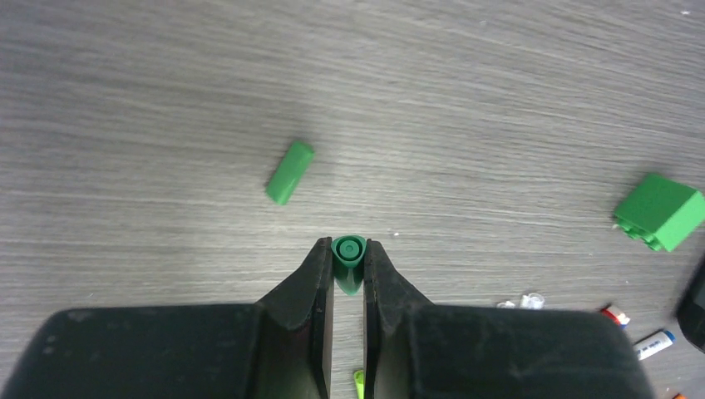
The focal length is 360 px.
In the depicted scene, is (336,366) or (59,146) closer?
(59,146)

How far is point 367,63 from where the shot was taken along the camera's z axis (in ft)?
0.552

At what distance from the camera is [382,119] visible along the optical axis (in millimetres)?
183

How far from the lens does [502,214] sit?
234mm

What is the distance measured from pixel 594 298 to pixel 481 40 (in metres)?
0.257

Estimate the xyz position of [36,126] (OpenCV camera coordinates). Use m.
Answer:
(-0.126, -0.030, 0.142)

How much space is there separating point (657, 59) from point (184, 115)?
26.8 cm

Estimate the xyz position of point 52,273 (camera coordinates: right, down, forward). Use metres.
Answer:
(-0.143, 0.034, 0.170)

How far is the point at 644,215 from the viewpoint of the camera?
0.814ft

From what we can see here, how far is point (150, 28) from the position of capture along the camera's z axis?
13.9cm

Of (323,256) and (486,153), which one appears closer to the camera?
(323,256)

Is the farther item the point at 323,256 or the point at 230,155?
the point at 230,155

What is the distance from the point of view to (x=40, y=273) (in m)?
0.168

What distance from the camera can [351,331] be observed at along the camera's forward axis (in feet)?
0.799

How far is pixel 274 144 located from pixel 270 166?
1.2cm

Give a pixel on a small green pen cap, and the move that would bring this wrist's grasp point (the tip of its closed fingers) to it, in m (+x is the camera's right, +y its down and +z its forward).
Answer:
[347,259], offset (0.001, 0.002, -0.029)

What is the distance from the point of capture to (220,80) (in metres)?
0.154

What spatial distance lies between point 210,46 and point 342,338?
192mm
